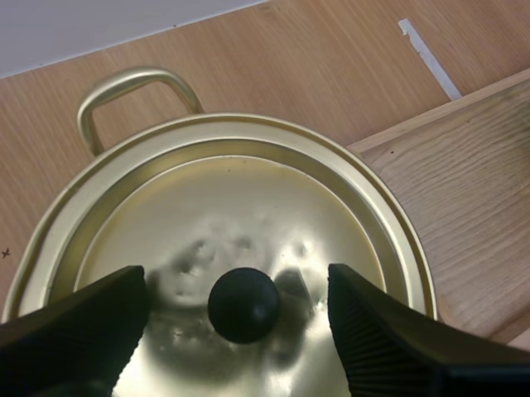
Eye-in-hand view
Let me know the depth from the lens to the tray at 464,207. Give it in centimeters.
23
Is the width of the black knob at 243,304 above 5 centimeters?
No
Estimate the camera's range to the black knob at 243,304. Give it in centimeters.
10
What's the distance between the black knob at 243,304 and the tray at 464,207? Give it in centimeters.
20
